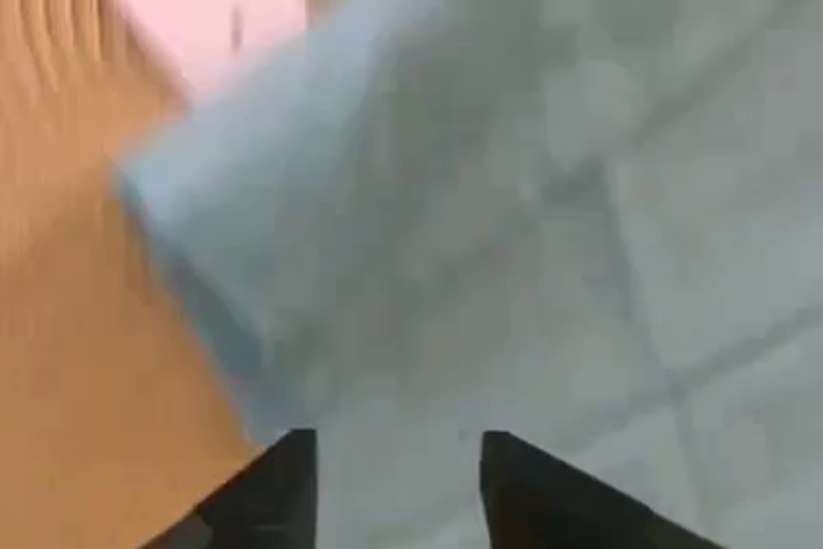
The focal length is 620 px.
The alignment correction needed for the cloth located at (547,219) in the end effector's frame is 4.6 cm to the right and 3.2 cm up.
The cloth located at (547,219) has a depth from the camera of 16.8 cm.
